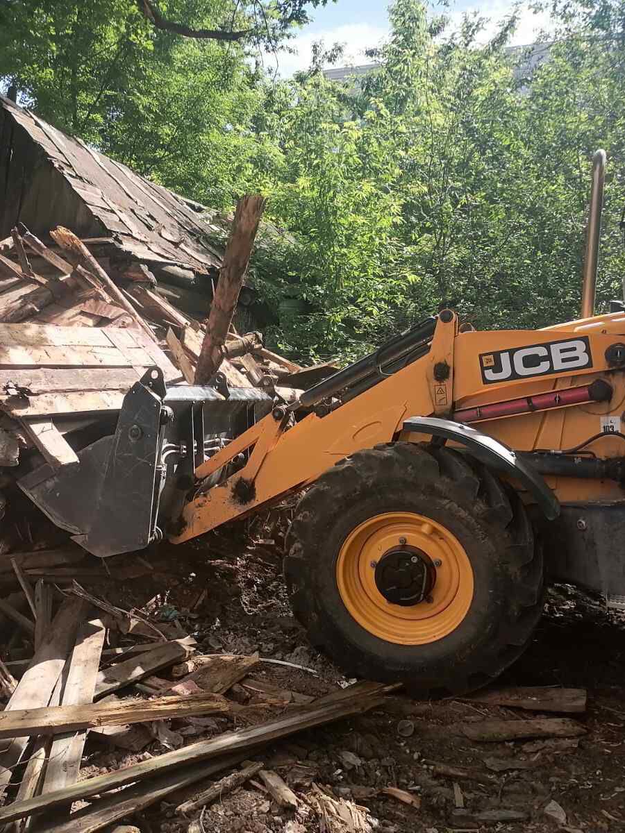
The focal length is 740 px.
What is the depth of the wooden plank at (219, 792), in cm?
308.6
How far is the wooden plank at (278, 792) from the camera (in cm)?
306.1
